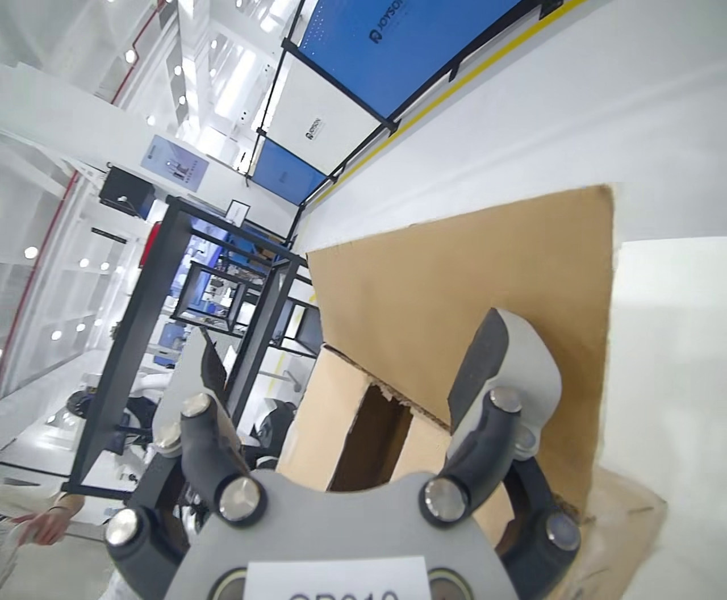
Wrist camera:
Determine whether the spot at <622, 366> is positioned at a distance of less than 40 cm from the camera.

yes

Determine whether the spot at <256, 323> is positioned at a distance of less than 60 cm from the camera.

no

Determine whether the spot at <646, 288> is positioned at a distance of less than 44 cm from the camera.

yes

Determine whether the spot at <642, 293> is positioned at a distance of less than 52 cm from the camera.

yes

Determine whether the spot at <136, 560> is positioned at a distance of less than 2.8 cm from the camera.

no

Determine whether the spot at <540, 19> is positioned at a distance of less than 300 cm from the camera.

yes

